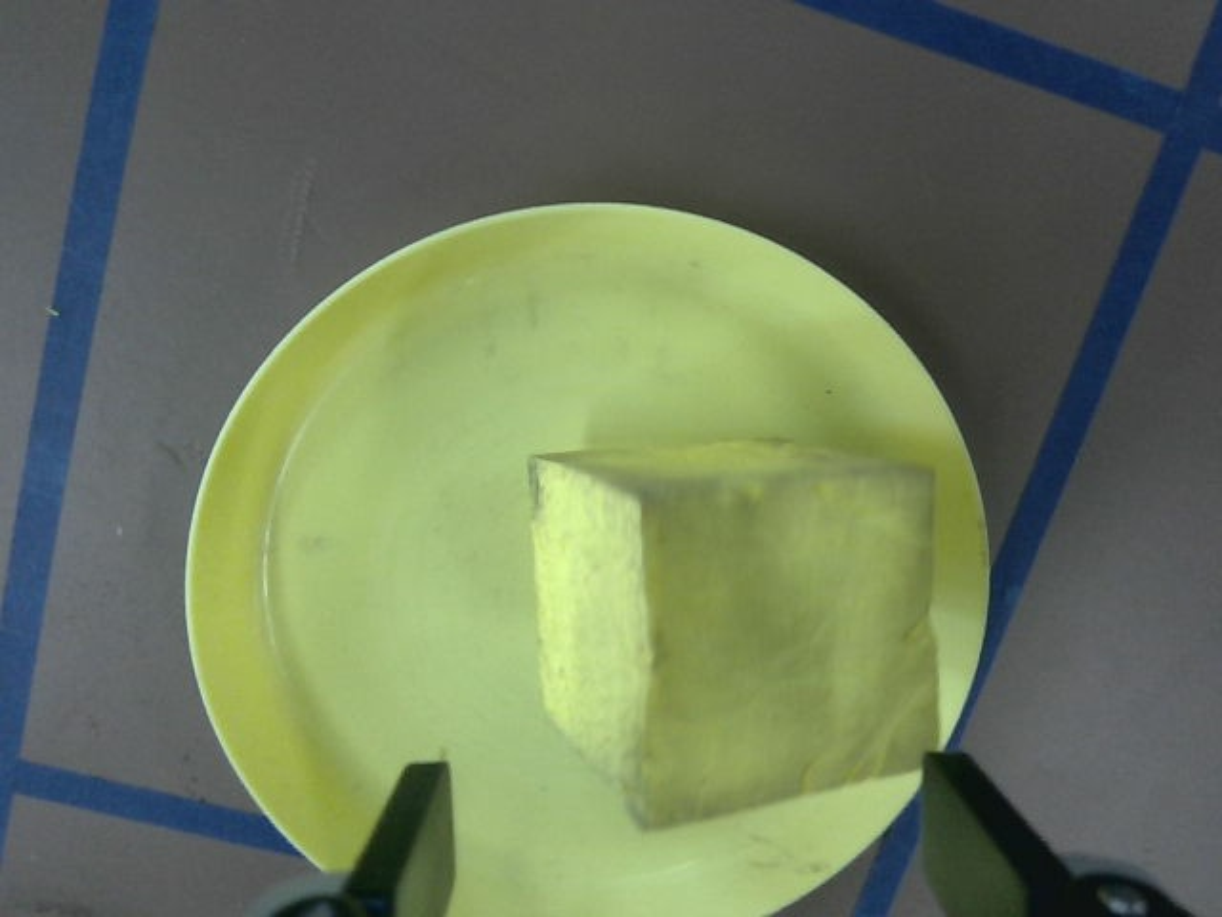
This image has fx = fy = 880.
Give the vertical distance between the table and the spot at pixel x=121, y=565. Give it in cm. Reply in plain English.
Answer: It's 0 centimetres up.
